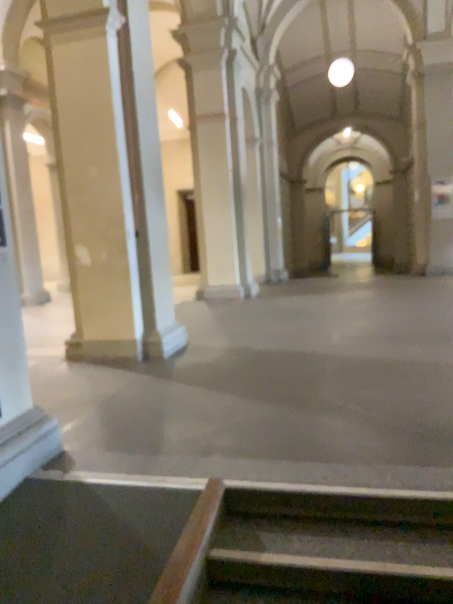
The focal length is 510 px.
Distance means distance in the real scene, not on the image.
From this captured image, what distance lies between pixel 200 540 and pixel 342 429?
3.96 ft

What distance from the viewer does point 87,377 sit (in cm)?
438

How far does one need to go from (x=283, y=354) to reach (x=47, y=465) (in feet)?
8.37

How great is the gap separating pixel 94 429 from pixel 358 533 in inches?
67.8

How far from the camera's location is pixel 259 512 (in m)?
2.34

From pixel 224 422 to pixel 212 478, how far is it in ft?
2.64

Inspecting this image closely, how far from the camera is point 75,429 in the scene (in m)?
3.19

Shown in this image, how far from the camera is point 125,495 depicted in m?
2.36

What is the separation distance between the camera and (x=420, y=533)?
215 cm

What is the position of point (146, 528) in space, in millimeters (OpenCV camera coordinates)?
(-327, 964, 2104)

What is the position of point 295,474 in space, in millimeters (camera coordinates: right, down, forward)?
(333, 857, 2438)

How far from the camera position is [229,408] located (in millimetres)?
3434

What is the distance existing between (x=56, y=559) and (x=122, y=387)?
211cm

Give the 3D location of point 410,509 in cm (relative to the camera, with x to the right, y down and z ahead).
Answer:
(82, 95, 226)

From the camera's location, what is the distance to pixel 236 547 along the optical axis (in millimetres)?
2117

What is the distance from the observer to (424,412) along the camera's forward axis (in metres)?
3.07

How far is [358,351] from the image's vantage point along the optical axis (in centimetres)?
461
